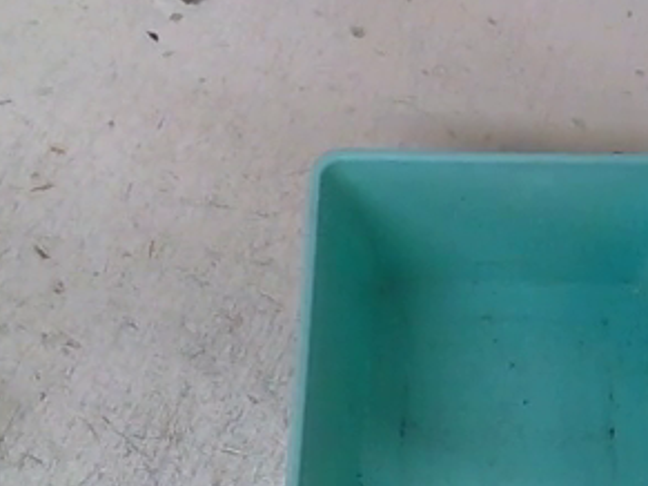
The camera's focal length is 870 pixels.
Prompt: Depth-wise, the surface at (230, 52) or the surface at (377, 248): which comes first? Format: JSON
Response: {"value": "surface at (377, 248)"}

Prompt: depth from camera for the surface at (488, 342)
Report lengths in meters. No need to be exact. Format: JSON
Response: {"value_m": 0.27}

Prompt: How far back from the lens is the surface at (210, 108) (meters)? No need to be exact. Format: JSON
Response: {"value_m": 0.33}

Prompt: How far does the camera sit from the surface at (250, 74) (meters)? No need to be exact. Format: JSON
Response: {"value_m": 0.33}

Prompt: Is the surface at (399, 137) more distant from the camera than 0.5 m? Format: JSON
Response: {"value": false}

Prompt: What's the range from the camera to the surface at (152, 157) (meters)? No need to be exact. Format: JSON
Response: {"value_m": 0.32}

Prompt: Distance between the surface at (152, 157) and the surface at (377, 248) please
Report lengths in meters. No need to be exact. Format: JSON
Response: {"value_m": 0.10}

Prompt: For the log: distance between the surface at (210, 108) and the surface at (399, 137) (meters)? No need to be exact. Format: JSON
Response: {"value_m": 0.07}

